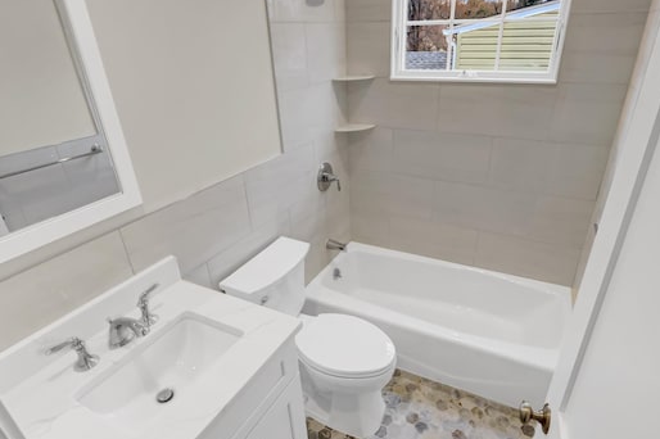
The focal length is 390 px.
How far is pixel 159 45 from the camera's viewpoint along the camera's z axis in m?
1.28

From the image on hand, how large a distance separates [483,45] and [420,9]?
39cm

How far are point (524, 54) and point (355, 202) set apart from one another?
4.28 ft

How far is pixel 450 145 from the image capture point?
217 centimetres

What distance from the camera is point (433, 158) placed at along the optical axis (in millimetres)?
2256

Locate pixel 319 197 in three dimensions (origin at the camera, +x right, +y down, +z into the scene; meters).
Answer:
(-0.06, -0.13, 2.29)

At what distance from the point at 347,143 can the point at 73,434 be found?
6.38 ft

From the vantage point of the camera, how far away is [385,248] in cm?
269

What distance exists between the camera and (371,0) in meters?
2.07

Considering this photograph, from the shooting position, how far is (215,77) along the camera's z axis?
58.3 inches

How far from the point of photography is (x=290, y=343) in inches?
47.8

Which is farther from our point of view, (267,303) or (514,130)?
(514,130)

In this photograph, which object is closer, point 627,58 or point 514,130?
point 627,58

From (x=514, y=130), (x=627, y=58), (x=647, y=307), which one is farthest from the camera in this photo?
(x=514, y=130)

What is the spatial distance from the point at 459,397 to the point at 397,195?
121cm

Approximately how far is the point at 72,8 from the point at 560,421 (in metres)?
1.45

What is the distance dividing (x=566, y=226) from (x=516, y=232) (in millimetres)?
261

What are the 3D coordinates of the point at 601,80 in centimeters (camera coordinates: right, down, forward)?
(123, -63, 169)

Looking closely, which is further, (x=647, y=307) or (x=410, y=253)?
(x=410, y=253)

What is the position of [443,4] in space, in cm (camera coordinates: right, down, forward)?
(60, -113, 204)

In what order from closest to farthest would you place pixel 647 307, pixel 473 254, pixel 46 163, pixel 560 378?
pixel 647 307 < pixel 560 378 < pixel 46 163 < pixel 473 254

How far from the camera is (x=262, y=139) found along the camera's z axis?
5.82 feet

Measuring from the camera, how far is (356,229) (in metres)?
2.76
